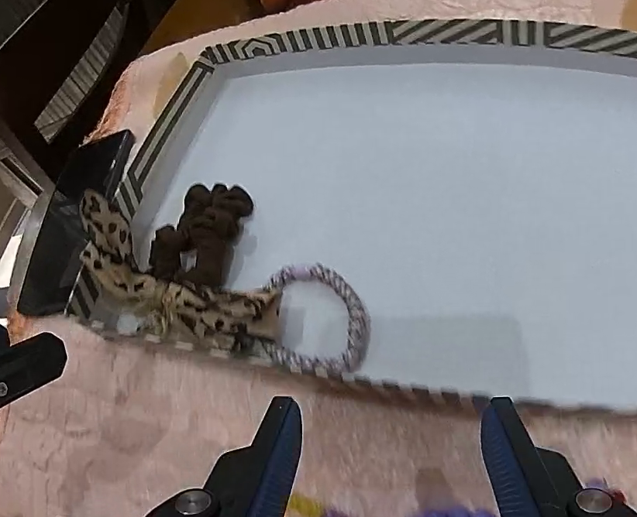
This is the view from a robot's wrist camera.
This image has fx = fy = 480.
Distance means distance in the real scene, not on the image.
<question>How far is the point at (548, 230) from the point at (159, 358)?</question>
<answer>21.6 centimeters</answer>
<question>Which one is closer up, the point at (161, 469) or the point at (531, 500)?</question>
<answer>The point at (531, 500)</answer>
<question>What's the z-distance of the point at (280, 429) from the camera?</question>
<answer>10.0 centimeters</answer>
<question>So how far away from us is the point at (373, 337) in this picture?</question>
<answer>21.6 centimeters</answer>
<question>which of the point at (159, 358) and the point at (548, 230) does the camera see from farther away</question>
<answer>The point at (159, 358)</answer>
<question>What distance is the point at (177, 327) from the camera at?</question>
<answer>23.6 centimeters</answer>
